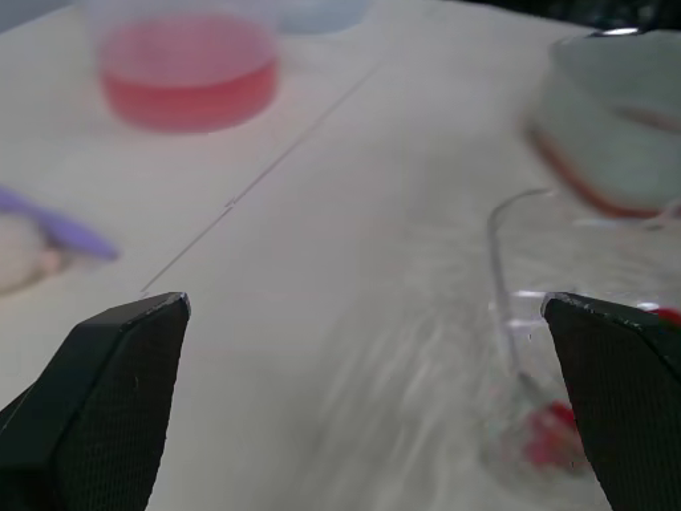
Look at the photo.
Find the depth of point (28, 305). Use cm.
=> Its depth is about 29.7 centimetres.
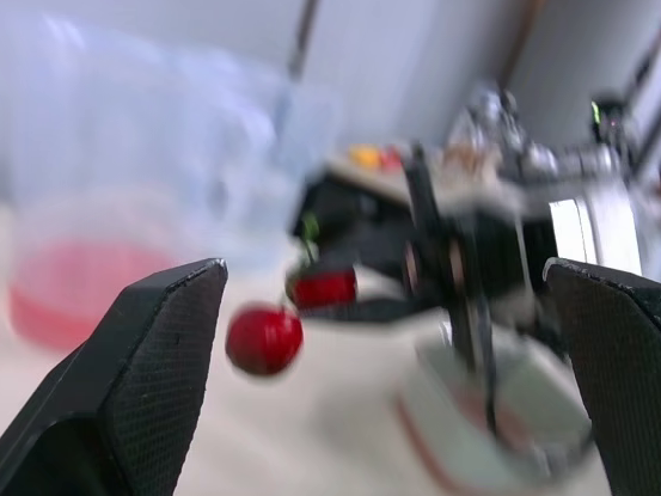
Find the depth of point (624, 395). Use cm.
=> Its depth is about 7.1 centimetres.
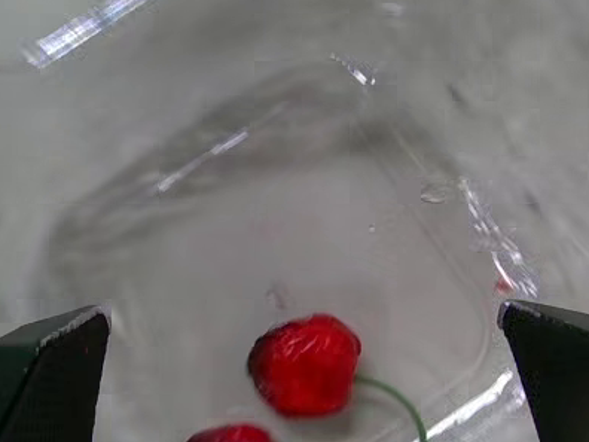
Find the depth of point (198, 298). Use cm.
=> Its depth is about 17.5 centimetres.
